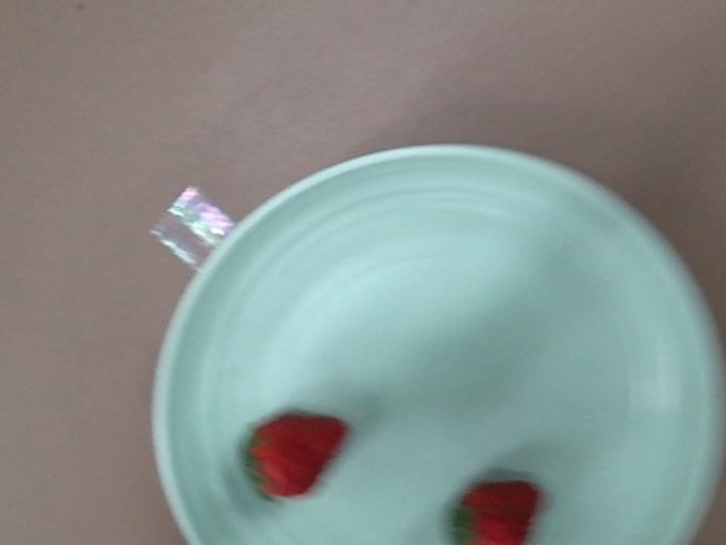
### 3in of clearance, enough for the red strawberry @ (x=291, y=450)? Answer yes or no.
yes

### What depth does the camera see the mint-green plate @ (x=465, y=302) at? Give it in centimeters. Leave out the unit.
25.5

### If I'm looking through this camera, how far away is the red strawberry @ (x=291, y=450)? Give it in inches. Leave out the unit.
9.4

